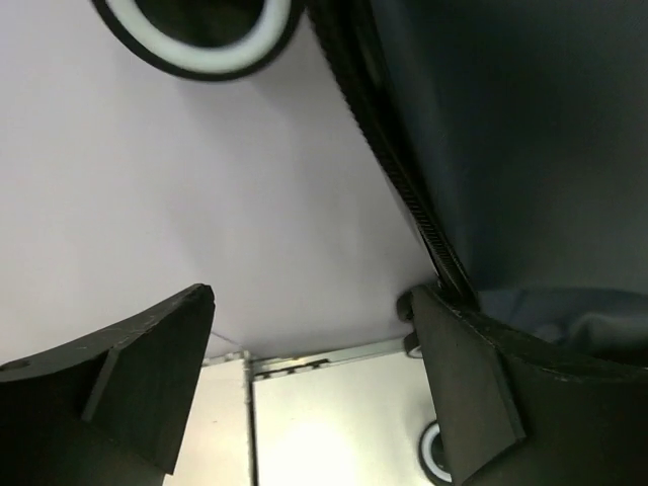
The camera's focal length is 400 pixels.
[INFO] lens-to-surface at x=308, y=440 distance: 39.7 cm
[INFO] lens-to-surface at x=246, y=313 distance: 38.1 cm
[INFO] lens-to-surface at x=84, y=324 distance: 36.4 cm
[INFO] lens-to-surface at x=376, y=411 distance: 39.8 cm
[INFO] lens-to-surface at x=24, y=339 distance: 38.1 cm
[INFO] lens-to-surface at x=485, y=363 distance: 8.5 cm
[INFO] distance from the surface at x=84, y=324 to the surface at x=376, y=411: 29.2 cm
